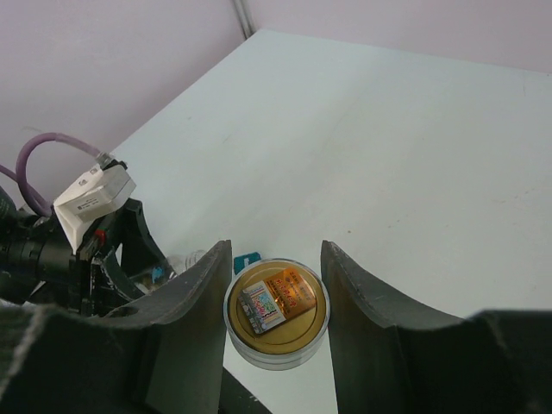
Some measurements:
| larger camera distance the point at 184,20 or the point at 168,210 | the point at 184,20 |
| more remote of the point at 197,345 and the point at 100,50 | the point at 100,50 |
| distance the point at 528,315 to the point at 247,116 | 28.8 inches |
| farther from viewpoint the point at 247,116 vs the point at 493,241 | the point at 247,116 |
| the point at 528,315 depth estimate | 1.3 inches |
